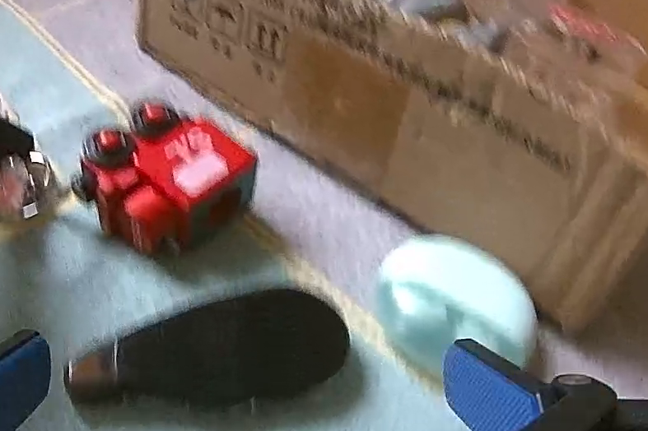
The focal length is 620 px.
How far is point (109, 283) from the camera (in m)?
0.206
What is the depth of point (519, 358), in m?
0.181
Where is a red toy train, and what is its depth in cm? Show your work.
Pixel: (167, 180)
Opposite edges: (99, 222), (221, 131)
Size in pixels = sqrt((221 - 99)**2 + (222 - 131)**2) = 152 px
Physical size ~ 5.4 cm
Depth = focal length * physical size / size in pixels = 620 * 5.4 / 152 = 22.0 cm
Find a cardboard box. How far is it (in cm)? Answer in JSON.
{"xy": [432, 125], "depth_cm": 20.6}
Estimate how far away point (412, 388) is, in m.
0.188
